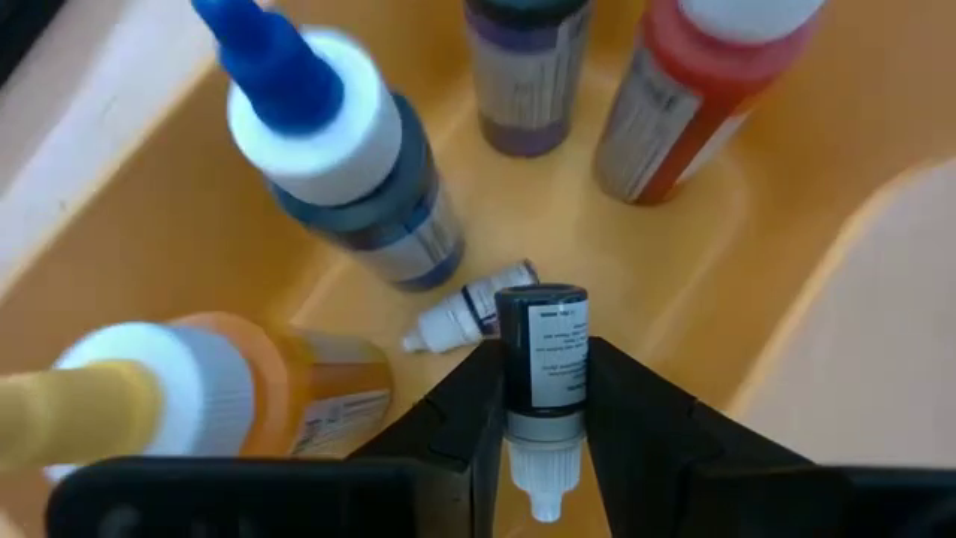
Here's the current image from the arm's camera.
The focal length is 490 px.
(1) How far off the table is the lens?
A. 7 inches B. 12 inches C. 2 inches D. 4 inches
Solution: A
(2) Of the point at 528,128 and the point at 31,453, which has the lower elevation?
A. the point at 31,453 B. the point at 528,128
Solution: B
